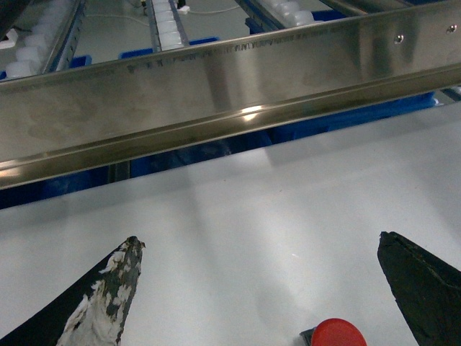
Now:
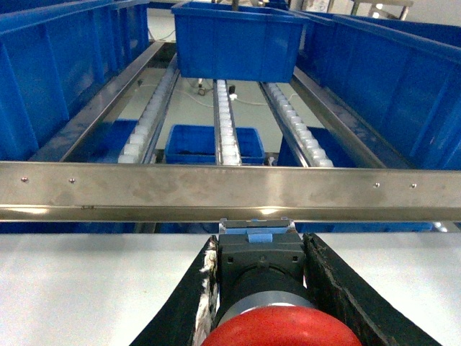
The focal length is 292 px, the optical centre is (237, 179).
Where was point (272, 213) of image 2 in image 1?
[254, 119]
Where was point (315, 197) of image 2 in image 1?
[311, 78]
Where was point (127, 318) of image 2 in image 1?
hidden
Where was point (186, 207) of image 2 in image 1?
[123, 137]
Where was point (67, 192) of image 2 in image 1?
out of view
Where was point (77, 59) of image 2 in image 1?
out of view
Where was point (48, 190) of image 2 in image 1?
out of view
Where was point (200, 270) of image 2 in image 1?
on the gripper
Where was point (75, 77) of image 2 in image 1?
out of view
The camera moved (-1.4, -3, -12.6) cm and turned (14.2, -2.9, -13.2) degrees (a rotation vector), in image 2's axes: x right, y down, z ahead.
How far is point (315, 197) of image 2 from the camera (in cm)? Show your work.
In image 1: (311, 78)
Lens distortion: small
Without the rotation = (311, 78) rotated by (-14.2, 2.9, 13.2) degrees = (336, 173)
Parallax in y = 173 − 197 = -24 px
Pixels from centre = 173 − 179 = -6 px
Depth = (focal length × move down − pixels from centre × move ahead) ÷ parallax = (292 × (-3) − (-6) × (-12.6)) ÷ (-24) = (-876 − 75.6) ÷ (-24) = -951.6 ÷ (-24) = 39.6 cm
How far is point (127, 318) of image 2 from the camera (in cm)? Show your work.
In image 1: hidden, so can't triangulate
Depth ≈ 38.6 cm
